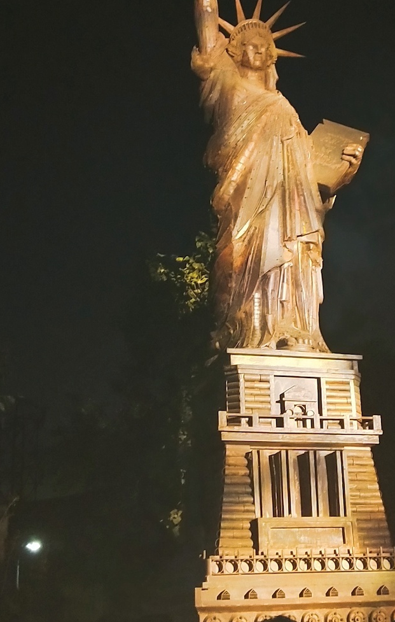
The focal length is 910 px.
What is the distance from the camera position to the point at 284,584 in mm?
13592

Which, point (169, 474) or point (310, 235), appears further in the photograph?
point (169, 474)

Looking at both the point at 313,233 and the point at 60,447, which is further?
the point at 60,447

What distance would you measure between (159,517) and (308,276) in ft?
33.2

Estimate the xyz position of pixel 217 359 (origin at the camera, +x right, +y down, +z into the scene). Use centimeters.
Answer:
(36, 86, 1636)

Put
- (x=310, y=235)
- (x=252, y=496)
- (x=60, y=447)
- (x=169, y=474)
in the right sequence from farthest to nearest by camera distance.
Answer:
1. (x=60, y=447)
2. (x=169, y=474)
3. (x=310, y=235)
4. (x=252, y=496)

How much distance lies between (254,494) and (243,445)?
797 mm

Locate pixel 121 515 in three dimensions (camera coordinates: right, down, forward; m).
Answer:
(-2.11, 5.74, 26.04)

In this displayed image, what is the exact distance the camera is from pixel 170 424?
85.7ft

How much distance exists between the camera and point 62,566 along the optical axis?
2682 centimetres

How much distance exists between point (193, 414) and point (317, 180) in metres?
5.28

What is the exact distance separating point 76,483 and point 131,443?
2726 mm

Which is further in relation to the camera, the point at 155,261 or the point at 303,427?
the point at 155,261

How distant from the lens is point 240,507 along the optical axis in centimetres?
1461

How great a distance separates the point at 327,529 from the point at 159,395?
13095mm

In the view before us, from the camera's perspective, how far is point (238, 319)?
16.8 m

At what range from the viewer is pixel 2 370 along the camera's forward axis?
1934 cm

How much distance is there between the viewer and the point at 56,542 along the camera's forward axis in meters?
28.0

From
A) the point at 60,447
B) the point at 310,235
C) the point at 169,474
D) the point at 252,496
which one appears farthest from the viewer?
the point at 60,447

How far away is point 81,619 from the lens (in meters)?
25.0

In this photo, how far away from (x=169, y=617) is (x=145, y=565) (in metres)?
20.8

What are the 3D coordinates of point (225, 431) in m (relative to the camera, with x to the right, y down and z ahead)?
(0.46, 1.93, 14.78)

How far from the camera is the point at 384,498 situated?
23847mm
